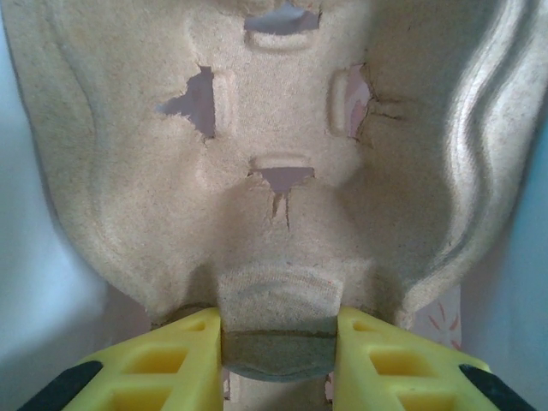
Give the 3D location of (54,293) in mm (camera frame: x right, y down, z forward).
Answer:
(-55, 22, 83)

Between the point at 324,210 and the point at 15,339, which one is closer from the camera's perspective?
the point at 15,339

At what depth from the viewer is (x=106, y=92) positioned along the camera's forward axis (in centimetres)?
7.2

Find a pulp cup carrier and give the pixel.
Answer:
(274, 171)

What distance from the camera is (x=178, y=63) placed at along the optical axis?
8.1 cm

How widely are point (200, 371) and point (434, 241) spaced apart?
2.36 inches

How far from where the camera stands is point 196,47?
0.08m

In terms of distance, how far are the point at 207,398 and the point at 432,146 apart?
71 millimetres

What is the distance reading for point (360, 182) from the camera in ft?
0.34

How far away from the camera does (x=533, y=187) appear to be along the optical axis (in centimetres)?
7.1

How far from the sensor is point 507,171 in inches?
2.84

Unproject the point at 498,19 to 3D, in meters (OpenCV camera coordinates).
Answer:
(0.040, -0.033, 0.059)

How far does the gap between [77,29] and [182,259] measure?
58mm

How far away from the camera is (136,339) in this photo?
0.235ft

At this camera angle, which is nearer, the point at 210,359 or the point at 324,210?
the point at 210,359

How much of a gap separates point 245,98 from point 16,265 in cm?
6.8

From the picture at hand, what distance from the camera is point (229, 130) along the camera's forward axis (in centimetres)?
9.6
